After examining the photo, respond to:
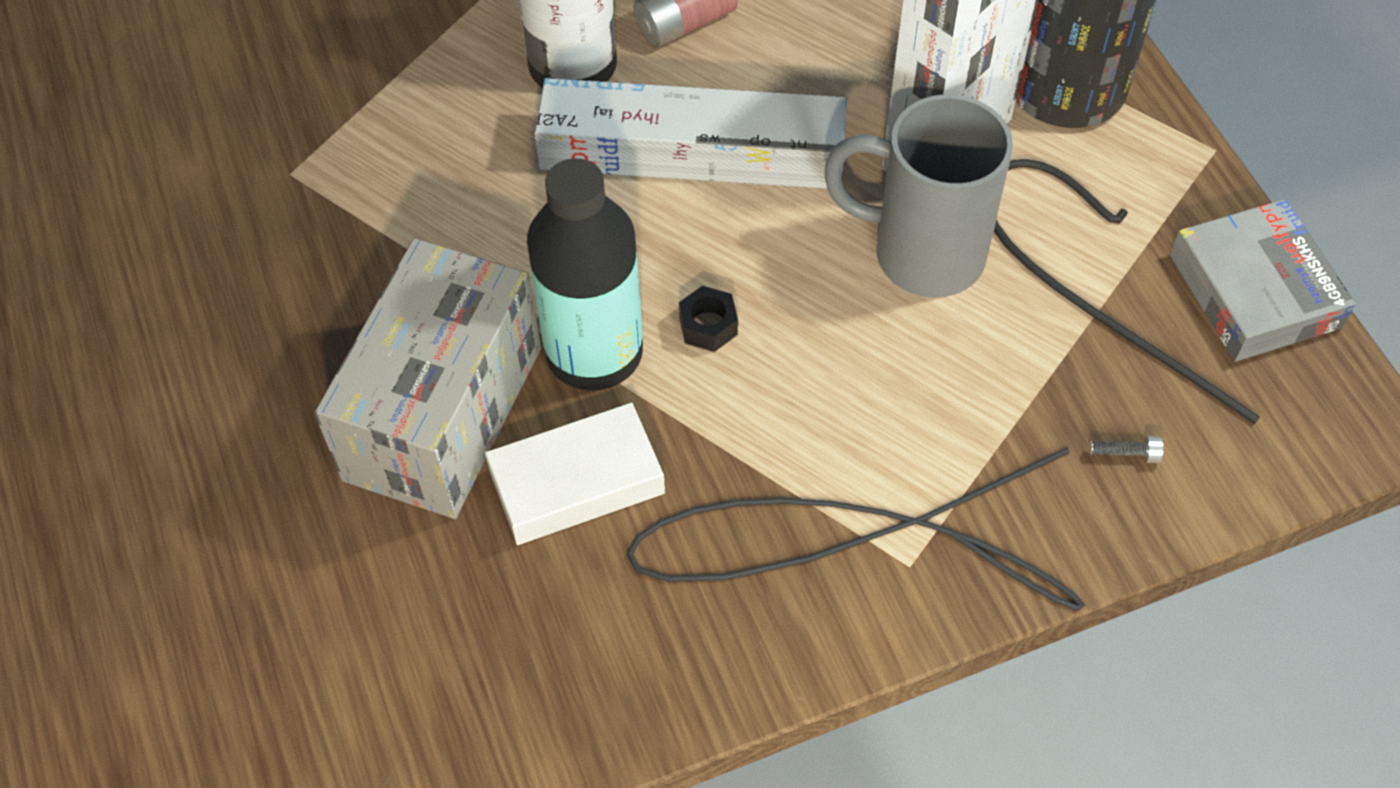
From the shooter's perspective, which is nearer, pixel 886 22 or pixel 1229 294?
pixel 1229 294

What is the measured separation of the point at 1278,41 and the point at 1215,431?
151.6 centimetres

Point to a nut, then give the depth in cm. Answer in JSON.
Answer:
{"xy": [708, 304], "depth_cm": 98.5}

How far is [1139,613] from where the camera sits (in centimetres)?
184.7

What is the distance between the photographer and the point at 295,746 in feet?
2.807

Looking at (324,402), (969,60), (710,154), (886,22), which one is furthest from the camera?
(886,22)

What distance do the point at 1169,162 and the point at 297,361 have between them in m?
0.551

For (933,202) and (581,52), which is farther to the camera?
(581,52)

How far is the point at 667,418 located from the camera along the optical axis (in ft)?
3.134

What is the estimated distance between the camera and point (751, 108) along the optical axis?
3.369 feet

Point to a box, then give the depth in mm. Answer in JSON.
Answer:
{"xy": [575, 473], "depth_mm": 911}

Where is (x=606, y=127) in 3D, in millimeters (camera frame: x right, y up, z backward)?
(-57, 163, -1020)

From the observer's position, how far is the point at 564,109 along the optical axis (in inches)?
40.47

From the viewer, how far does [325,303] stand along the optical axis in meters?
0.999

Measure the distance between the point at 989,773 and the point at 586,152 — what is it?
3.222 feet

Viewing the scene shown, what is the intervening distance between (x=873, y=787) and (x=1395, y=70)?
1.250 m

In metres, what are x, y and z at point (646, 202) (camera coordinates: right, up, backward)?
(-0.033, 0.119, -1.036)

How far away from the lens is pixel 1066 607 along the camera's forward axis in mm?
892

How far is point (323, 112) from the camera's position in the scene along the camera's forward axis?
1077 mm
